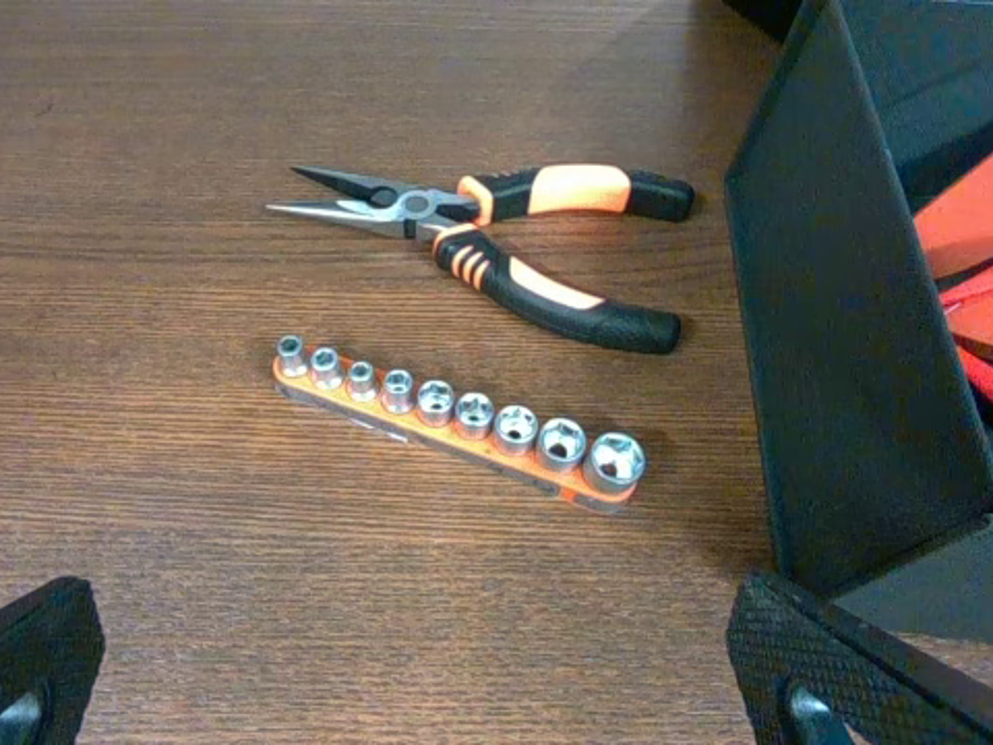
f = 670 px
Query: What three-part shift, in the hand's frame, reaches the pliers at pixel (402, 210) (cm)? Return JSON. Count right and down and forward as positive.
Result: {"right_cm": -0.6, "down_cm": -1.4, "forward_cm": 19.2}
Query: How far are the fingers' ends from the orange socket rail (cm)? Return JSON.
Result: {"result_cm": 12.0}
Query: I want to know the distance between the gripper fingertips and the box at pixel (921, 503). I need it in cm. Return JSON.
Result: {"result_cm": 11.3}
